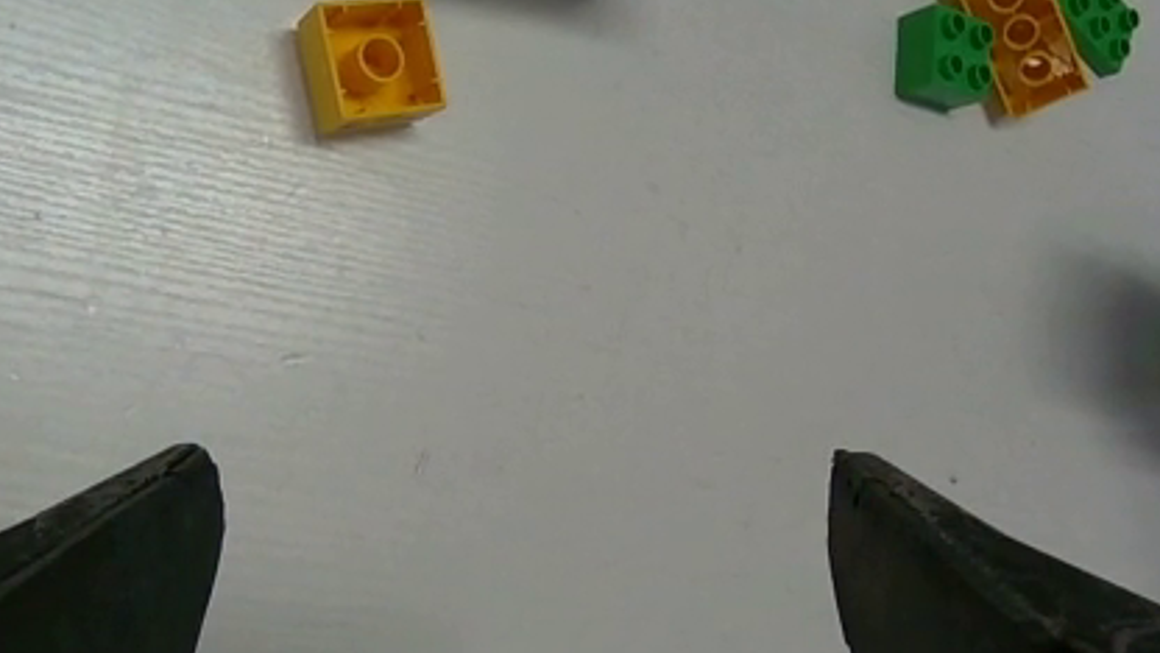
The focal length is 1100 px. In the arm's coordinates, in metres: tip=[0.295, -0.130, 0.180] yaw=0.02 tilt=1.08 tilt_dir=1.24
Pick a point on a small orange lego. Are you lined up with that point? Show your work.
Small orange lego: pixel (372, 68)
Where the gripper would land if it went straight down: (202, 461)
Error right in the picture ≈ 0.039 m
Error up in the picture ≈ 0.110 m
Picture right, in the arm's axes = (cos(yaw), sin(yaw)) = (cos(0.02), sin(0.02)) = (1.000, 0.020)
Picture up, in the arm's axes = (-sin(yaw), cos(yaw)) = (-0.020, 1.000)
Move = error right × picture right + error up × picture up = 0.039 × (1.000, 0.020) + 0.110 × (-0.020, 1.000) = (0.037, 0.111) m
New position = tip + move = (0.295, -0.130) + (0.037, 0.111) = (0.332, -0.019) m
Length of the move = √(0.037² + 0.111²) = 0.117 m
Lined up (within 0.02 m)? 0.117 ≥ 0.02, so no
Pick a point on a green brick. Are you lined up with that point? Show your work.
Green brick: pixel (943, 46)
Where the gripper would land if it went straight down: (202, 461)
Error right in the picture ≈ 0.263 m
Error up in the picture ≈ 0.158 m
Picture right, in the arm's axes = (cos(yaw), sin(yaw)) = (cos(0.02), sin(0.02)) = (1.000, 0.020)
Picture up, in the arm's axes = (-sin(yaw), cos(yaw)) = (-0.020, 1.000)
Move = error right × picture right + error up × picture up = 0.263 × (1.000, 0.020) + 0.158 × (-0.020, 1.000) = (0.260, 0.163) m
New position = tip + move = (0.295, -0.130) + (0.260, 0.163) = (0.555, 0.033) m
Length of the move = √(0.260² + 0.163²) = 0.307 m
Lined up (within 0.02 m)? 0.307 ≥ 0.02, so no
